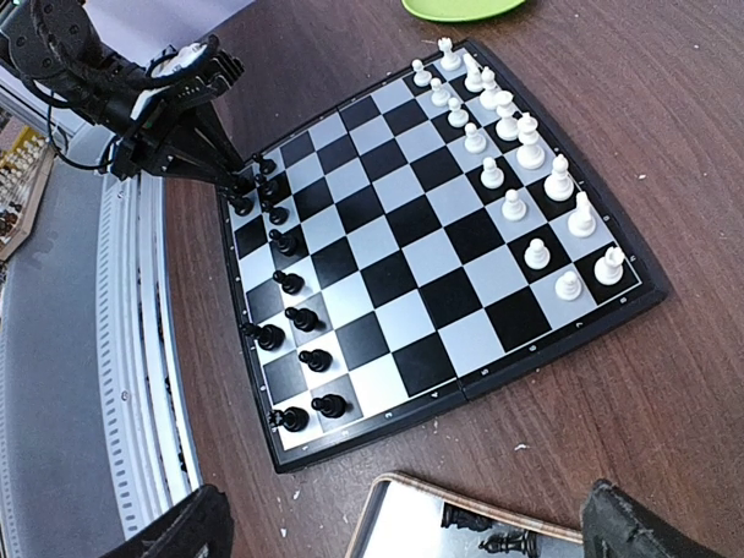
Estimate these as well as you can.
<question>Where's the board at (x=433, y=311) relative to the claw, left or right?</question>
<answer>Right</answer>
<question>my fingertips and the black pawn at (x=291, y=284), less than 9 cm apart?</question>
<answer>Nope</answer>
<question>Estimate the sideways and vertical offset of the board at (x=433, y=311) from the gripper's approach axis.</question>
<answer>Right 0.020 m / down 0.030 m</answer>
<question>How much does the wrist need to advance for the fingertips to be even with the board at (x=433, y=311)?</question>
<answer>Approx. 0.172 m</answer>
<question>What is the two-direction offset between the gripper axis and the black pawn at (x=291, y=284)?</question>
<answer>Left 0.079 m / down 0.027 m</answer>
